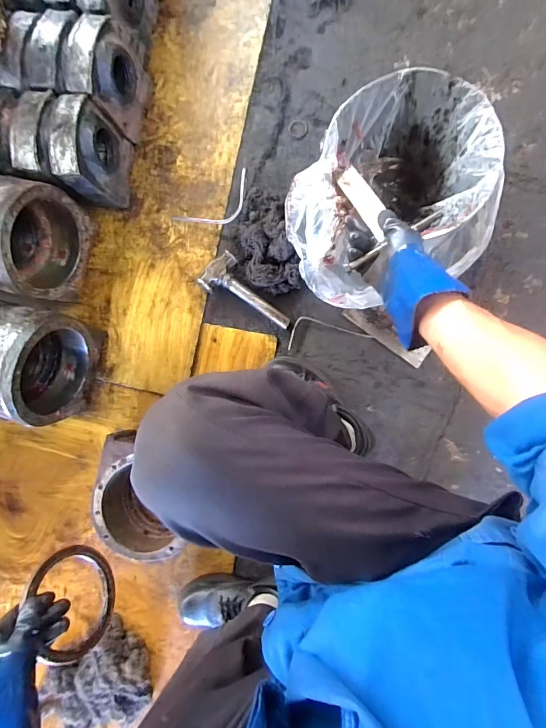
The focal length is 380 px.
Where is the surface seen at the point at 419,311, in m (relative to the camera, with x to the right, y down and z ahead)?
(0.188, -0.067, 0.483)

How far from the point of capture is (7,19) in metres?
0.723

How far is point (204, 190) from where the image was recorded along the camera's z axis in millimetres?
866

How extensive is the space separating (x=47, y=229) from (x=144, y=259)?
21.3cm

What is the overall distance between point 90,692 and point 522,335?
1.014 m

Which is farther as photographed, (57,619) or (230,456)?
(57,619)

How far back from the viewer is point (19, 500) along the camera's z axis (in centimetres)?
88.3

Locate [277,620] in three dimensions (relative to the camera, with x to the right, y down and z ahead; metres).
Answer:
(0.005, 0.281, 0.414)

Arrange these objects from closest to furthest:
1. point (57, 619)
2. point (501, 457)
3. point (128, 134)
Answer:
point (501, 457), point (57, 619), point (128, 134)

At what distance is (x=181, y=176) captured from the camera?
2.863 feet

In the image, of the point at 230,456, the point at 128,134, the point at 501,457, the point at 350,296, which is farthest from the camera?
the point at 128,134

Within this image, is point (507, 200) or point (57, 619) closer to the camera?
point (57, 619)

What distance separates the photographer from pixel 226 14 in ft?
2.823

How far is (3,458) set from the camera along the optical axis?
0.891 m

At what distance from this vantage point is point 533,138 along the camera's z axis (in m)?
0.772

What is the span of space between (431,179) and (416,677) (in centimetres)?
81.0

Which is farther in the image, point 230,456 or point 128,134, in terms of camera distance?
point 128,134

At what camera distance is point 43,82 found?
29.08 inches

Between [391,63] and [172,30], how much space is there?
20.03 inches

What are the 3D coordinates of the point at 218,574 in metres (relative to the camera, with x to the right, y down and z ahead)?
(-0.118, 0.454, 0.816)

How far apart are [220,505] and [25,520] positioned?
81.1 cm

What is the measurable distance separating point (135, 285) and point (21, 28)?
51.5 cm

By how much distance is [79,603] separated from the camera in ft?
2.769
